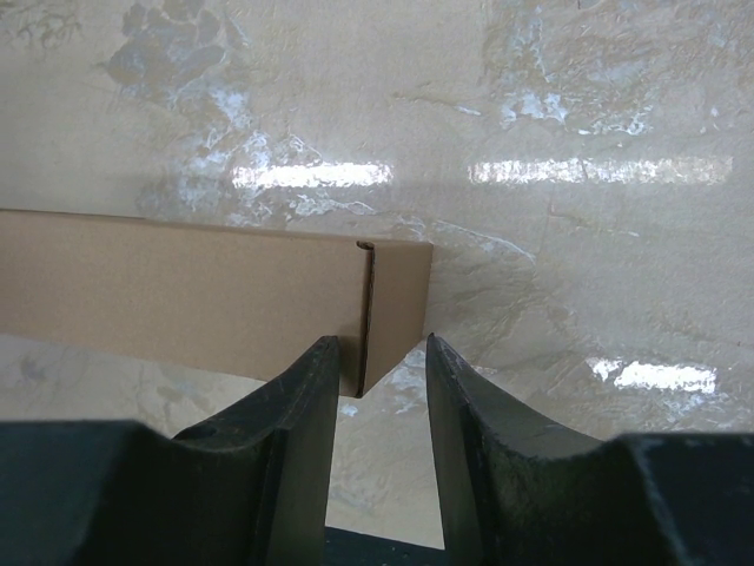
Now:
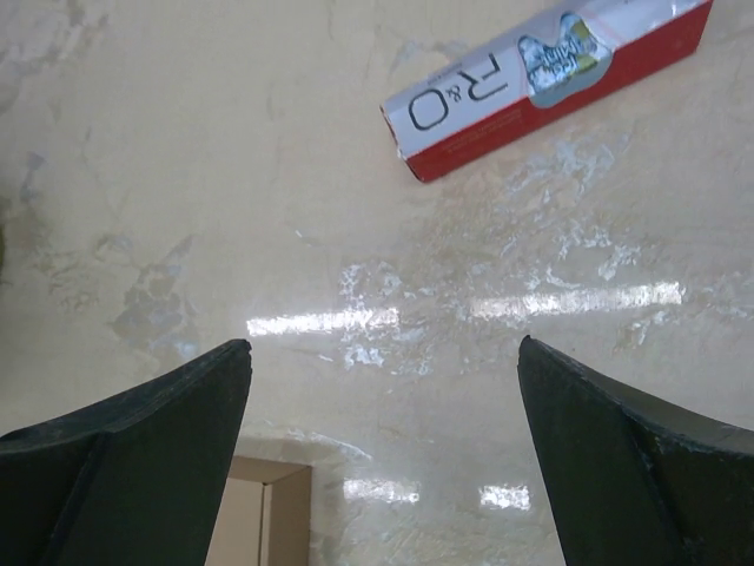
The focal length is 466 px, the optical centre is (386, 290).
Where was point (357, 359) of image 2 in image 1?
[523, 110]
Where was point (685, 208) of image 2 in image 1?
out of view
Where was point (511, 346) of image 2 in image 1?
out of view
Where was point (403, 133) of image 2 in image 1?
out of view
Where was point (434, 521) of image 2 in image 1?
[624, 344]
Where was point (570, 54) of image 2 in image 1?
out of view
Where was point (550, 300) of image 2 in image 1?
out of view
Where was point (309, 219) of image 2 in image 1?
out of view
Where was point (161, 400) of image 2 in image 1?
on the gripper
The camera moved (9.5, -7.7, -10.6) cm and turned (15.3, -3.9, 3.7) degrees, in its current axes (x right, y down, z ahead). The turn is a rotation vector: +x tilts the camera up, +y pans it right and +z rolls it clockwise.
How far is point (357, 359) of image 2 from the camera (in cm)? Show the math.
Same point in image 1: (523, 110)
Lens distortion: small
Corrected for the turn = (523, 110) rotated by (-15.3, 3.9, -3.7) degrees = (540, 231)
Parallax in x = 540 - 357 = 183 px
Pixels from centre = 540 - 386 = 154 px
Depth = (focal length * move right - pixels from centre * move ahead) / parallax = (466 * 9.5 - 154 * (-10.6)) / 183 = (4427 - (-1632.4)) / 183 = 6059.4 / 183 = 33.1 cm
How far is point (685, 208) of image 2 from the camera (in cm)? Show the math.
Same point in image 1: out of view, so can't triangulate
Estimated depth ≈ 26.8 cm
